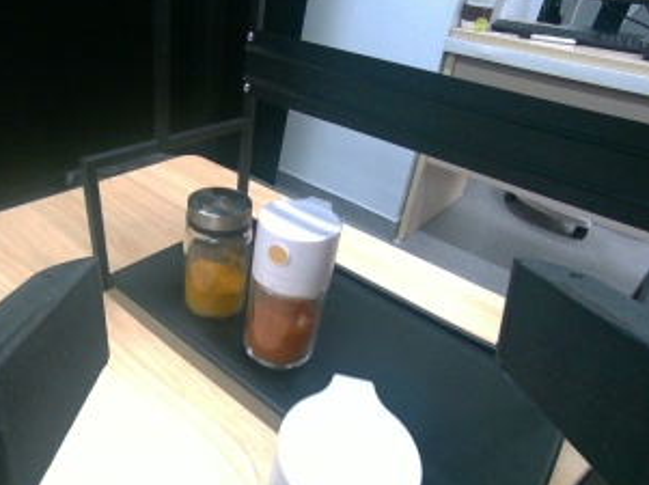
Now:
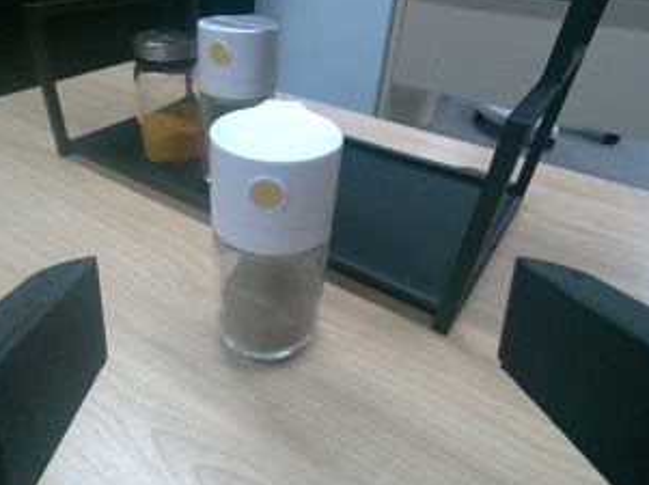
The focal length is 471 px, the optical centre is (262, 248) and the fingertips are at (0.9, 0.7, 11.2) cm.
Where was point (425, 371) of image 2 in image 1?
out of view
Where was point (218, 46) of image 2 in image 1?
[279, 249]
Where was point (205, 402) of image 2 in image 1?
out of view
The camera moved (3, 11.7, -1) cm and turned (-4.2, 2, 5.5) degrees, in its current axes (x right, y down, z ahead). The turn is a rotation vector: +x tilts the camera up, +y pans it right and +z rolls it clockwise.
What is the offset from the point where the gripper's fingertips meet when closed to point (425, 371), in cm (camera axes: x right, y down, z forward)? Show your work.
In image 1: out of view, so can't triangulate
Depth ≈ 27.1 cm
Right of the camera = (x - centre x) × depth / focal length = (425 - 262) × 27.1 / 471 = 9.4 cm
Down from the camera = (y - centre y) × depth / focal length = (371 - 248) × 27.1 / 471 = 7.1 cm
Offset = (right, down, depth) - fingertips = (9.4, 7.1, 27.1) - (0.9, 0.7, 11.2) = (8.5, 6.4, 15.9) cm
Between the fingers? no
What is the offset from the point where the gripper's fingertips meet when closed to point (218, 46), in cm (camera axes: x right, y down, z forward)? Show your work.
In image 1: (279, 249)
Lens distortion: small
With the camera's turn undone = (279, 249) rotated by (4.2, -2, -5.5) degrees = (261, 214)
Shift in y = 214 - 46 = 168 px
Pixels from centre = 214 - 248 = -34 px
Depth = (focal length × move down - pixels from centre × move ahead) / shift = (471 × 11.7 - (-34) × (-1)) / 168 = (5510.7 - 34) / 168 = 5476.7 / 168 = 32.6 cm
Right of the camera = (x - centre x) × depth / focal length = (218 - 262) × 32.6 / 471 = -3.0 cm
Down from the camera = (y - centre y) × depth / focal length = (46 - 248) × 32.6 / 471 = -14.0 cm
Offset = (right, down, depth) - fingertips = (-3.0, -14.0, 32.6) - (0.9, 0.7, 11.2) = (-3.9, -14.7, 21.4) cm
Between the fingers? no
